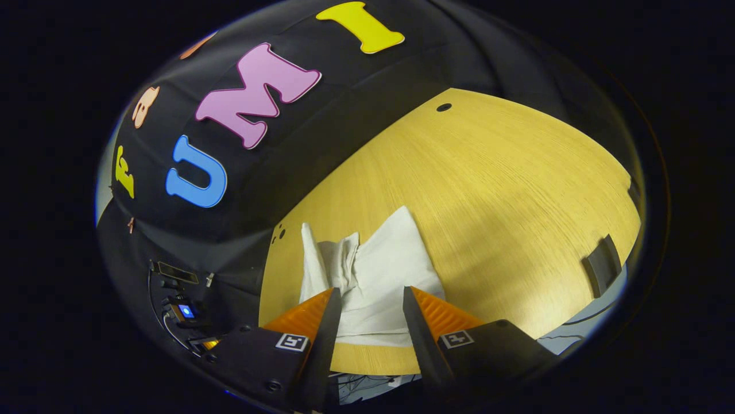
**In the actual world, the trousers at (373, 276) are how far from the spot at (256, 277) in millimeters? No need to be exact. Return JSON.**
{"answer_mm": 940}

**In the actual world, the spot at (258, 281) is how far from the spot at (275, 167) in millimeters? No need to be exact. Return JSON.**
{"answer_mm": 767}

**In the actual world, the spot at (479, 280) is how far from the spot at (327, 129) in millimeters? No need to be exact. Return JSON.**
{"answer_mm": 617}

